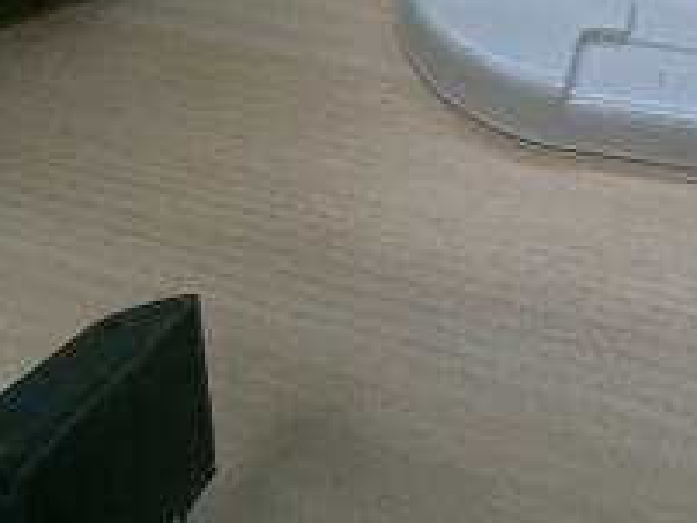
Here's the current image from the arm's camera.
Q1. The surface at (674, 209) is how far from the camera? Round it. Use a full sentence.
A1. The range from the camera to the surface at (674, 209) is 12 centimetres.

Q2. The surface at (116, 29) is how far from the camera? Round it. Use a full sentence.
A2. The range from the camera to the surface at (116, 29) is 16 centimetres.

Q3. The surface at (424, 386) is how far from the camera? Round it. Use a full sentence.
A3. The range from the camera to the surface at (424, 386) is 11 centimetres.

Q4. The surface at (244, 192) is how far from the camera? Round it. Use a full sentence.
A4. The range from the camera to the surface at (244, 192) is 14 centimetres.

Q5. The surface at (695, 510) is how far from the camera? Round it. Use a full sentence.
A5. The range from the camera to the surface at (695, 510) is 9 centimetres.

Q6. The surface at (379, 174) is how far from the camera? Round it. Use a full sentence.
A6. The range from the camera to the surface at (379, 174) is 13 centimetres.

